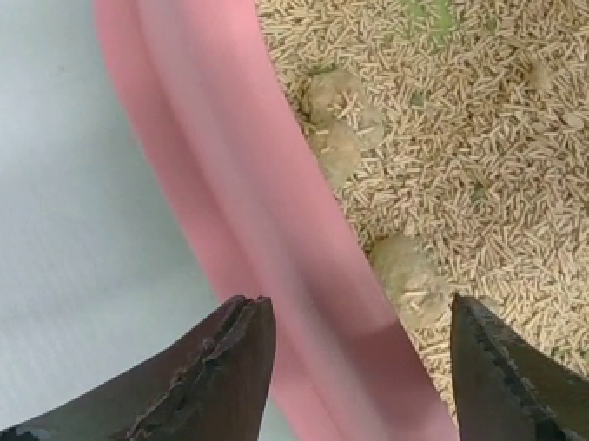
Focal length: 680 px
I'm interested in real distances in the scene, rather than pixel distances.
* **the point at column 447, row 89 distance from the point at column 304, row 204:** 6.0 inches
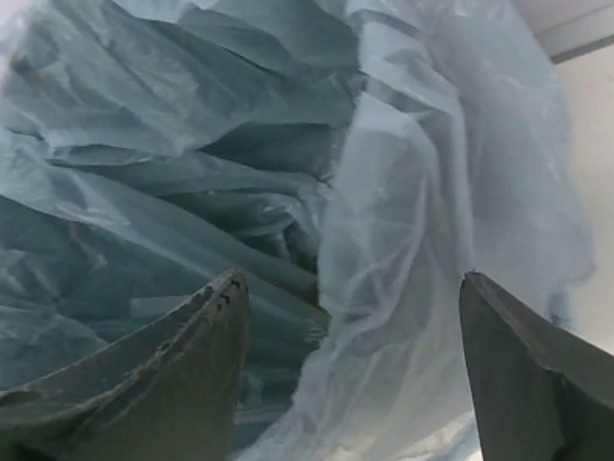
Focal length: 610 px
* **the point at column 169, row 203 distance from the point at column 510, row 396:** 10.4 inches
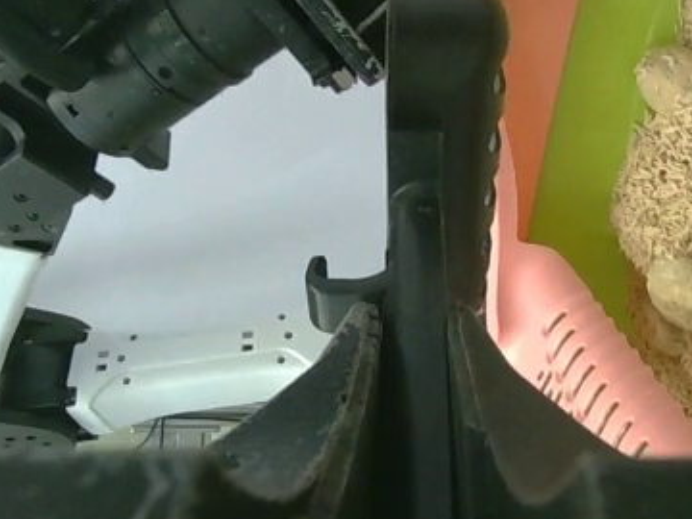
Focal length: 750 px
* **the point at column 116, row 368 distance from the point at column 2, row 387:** 2.9 inches
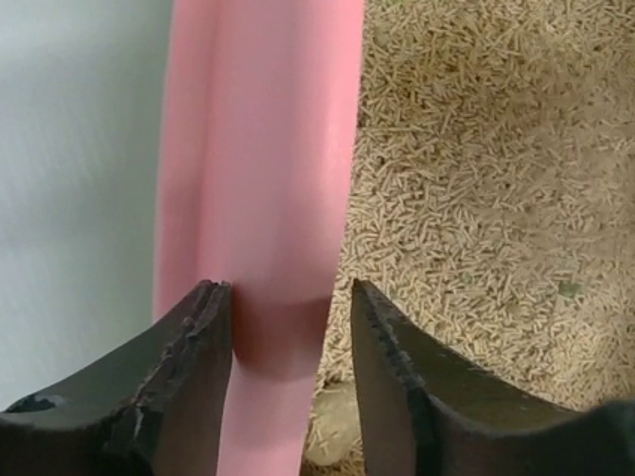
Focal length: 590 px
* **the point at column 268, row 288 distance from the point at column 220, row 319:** 0.5 inches
